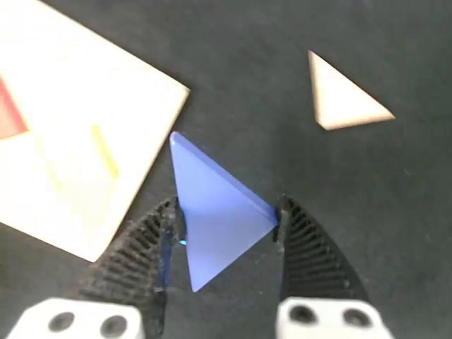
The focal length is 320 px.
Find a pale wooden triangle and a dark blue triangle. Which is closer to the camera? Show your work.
Pale wooden triangle: at (343, 95), depth ≈ 17.3 cm
Dark blue triangle: at (219, 211), depth ≈ 12.3 cm
Depths: 12.3 < 17.3
Answer: dark blue triangle
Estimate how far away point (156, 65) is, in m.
0.165
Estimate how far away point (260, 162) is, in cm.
18.7
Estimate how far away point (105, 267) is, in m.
0.092
